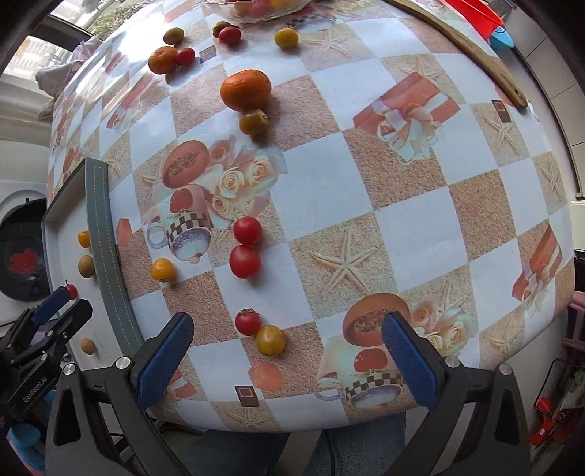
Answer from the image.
Would point (353, 137) be farther from the viewpoint than the yellow tomato at (162, 270)? (yes/no)
No
Find a mandarin. Give the pixel, then the depth in cm.
(245, 89), 12.8 cm
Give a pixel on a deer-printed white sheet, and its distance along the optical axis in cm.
This photo doesn't show any deer-printed white sheet.
how far apart the red tomato at (247, 322) and point (402, 205)
13.9 cm
